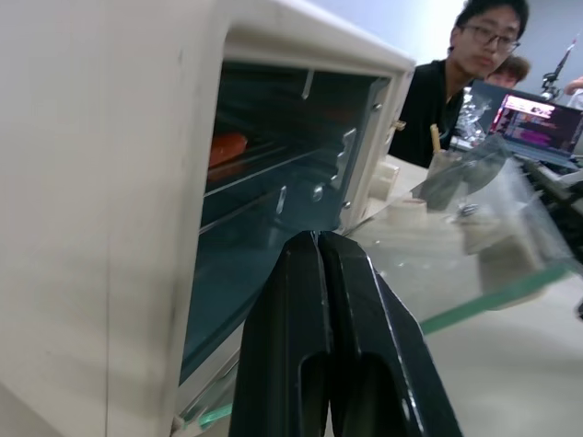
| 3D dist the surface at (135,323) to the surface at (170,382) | 2.8 cm. |
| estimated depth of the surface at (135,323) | 11.2 cm. |
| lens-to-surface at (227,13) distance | 8.2 cm. |
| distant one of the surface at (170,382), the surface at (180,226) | The surface at (170,382). |
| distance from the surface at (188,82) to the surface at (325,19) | 7.3 cm. |
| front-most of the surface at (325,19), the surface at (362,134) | The surface at (325,19). |
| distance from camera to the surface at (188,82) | 8.4 cm. |
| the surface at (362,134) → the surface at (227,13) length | 27.6 cm. |
